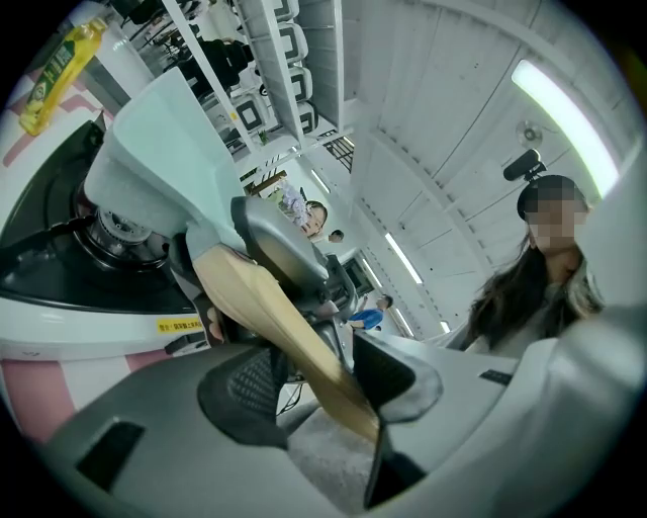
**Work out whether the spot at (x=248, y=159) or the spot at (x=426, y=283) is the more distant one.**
the spot at (x=426, y=283)

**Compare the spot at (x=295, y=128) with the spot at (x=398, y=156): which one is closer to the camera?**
the spot at (x=295, y=128)

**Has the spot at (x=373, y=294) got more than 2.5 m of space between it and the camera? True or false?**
true

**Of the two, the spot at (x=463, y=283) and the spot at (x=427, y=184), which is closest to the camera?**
the spot at (x=427, y=184)

